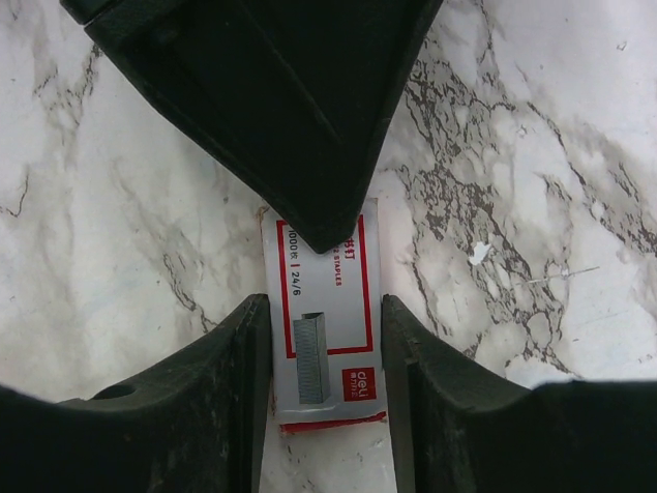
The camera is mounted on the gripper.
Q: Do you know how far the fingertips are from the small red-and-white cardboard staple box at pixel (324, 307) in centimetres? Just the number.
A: 0.8
